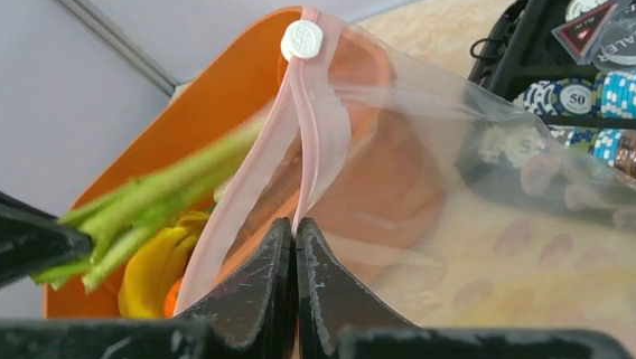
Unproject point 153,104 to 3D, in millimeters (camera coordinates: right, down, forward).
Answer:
(-346, -158, 1008)

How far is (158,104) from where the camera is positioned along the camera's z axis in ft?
3.331

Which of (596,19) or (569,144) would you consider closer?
(569,144)

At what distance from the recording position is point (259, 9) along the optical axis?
0.797 m

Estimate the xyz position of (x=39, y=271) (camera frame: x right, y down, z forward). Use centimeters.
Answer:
(-18.3, 6.0, 31.4)

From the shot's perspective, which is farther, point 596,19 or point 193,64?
point 193,64

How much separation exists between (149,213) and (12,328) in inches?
12.82

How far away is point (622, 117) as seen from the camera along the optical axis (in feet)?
1.162

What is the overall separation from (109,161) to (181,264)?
0.436 m

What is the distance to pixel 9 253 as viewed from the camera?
0.301m

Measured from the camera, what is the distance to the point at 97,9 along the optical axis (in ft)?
2.919

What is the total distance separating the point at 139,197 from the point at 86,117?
2.090 ft

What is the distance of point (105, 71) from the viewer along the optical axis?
3.034 feet

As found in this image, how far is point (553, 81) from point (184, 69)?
0.756m

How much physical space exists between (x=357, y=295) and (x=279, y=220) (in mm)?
56

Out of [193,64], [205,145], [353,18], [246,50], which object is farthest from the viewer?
[193,64]

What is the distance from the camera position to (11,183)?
77.1cm

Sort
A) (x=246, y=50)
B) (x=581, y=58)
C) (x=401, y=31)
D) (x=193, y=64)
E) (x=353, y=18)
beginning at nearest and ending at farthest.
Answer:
(x=581, y=58)
(x=246, y=50)
(x=401, y=31)
(x=353, y=18)
(x=193, y=64)

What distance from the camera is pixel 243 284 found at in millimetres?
93

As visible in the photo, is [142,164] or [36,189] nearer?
[142,164]

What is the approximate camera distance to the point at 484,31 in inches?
22.23

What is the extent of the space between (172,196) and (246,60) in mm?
246

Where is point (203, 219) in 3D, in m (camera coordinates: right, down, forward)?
(-0.133, 0.046, 0.562)
